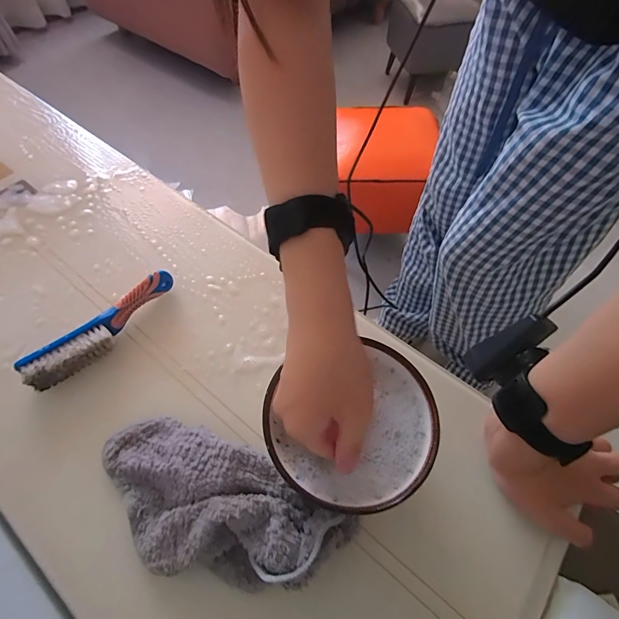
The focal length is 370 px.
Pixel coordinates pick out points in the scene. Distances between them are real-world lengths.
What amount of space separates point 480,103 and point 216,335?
41.7 cm

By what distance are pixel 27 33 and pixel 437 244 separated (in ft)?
7.163

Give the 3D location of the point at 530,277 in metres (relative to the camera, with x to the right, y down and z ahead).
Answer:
(0.308, -0.045, 0.516)

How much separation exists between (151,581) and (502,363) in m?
0.337

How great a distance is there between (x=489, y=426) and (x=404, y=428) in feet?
0.249

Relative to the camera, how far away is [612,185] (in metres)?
0.359

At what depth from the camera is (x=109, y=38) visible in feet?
5.900

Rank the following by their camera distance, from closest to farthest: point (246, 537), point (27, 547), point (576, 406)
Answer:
1. point (576, 406)
2. point (246, 537)
3. point (27, 547)

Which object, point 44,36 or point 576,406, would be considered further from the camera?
point 44,36

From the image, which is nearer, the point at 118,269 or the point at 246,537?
the point at 246,537

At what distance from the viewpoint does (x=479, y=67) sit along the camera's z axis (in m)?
0.429

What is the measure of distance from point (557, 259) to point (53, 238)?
0.651 metres

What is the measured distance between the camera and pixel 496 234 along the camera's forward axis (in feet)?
1.453

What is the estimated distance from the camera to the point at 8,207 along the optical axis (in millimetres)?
482

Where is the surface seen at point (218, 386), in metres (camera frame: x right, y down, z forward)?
(-0.088, 0.074, 0.359)

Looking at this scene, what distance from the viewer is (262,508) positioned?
0.267 m

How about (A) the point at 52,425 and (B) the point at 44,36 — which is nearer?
(A) the point at 52,425

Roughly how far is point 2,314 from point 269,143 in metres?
0.355

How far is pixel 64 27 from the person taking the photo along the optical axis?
179.5cm

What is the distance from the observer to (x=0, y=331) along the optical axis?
38.5cm

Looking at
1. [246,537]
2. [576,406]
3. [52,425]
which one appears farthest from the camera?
[52,425]

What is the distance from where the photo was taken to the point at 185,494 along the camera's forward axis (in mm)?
282

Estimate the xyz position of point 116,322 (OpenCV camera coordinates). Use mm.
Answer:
(-193, 13, 372)
